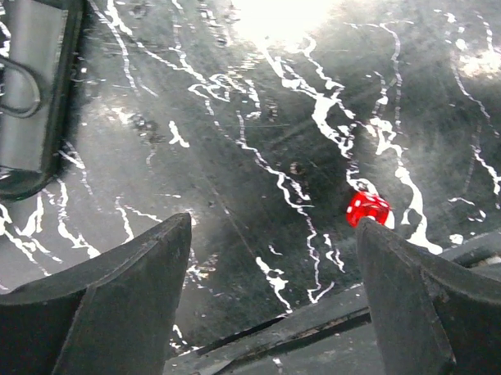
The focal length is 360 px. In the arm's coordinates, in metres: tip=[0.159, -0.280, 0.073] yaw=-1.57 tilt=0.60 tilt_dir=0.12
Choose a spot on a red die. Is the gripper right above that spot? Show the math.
Red die: pixel (369, 206)
Going straight down, the gripper lands at: (280, 185)
Error right in the picture ≈ 0.050 m
Error up in the picture ≈ -0.010 m
Picture right, in the arm's axes = (cos(yaw), sin(yaw)) = (cos(-1.57), sin(-1.57)) = (0.001, -1.000)
Picture up, in the arm's axes = (-sin(yaw), cos(yaw)) = (1.000, 0.001)
Move = error right * picture right + error up * picture up = 0.050 * (0.001, -1.000) + (-0.010) * (1.000, 0.001) = (-0.010, -0.050) m
New position = tip + move = (0.159, -0.280) + (-0.010, -0.050) = (0.149, -0.330) m
Distance to move = sqrt((-0.010)^2 + (-0.050)^2) = 0.051 m
Lined up (within 0.02 m)? 0.051 >= 0.02, so no
